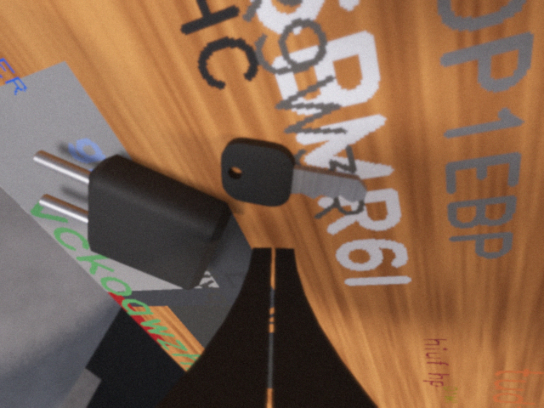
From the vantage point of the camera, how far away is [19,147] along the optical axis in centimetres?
10.9

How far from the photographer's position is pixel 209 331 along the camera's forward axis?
0.17m

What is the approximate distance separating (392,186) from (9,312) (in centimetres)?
47.3

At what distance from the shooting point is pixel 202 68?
79 mm

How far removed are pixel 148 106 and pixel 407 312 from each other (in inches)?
4.28

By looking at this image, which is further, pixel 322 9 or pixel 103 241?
pixel 103 241

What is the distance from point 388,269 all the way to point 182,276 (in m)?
0.07

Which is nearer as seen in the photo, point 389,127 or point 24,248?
point 389,127

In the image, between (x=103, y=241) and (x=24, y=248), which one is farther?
(x=24, y=248)

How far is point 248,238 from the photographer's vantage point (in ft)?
0.38

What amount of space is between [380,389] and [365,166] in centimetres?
13.2

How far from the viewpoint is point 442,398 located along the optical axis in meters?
0.16

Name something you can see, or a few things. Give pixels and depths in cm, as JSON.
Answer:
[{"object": "key", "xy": [280, 175], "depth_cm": 9.1}, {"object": "charger", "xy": [144, 218], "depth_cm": 9.7}]

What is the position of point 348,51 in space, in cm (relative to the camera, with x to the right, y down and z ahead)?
(1.6, -3.1, 7.1)

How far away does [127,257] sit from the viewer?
4.39 inches

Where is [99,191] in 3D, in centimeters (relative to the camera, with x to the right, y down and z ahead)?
(-4.7, -0.3, 9.3)

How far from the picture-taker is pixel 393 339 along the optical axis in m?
0.14

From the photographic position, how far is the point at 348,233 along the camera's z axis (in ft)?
0.34
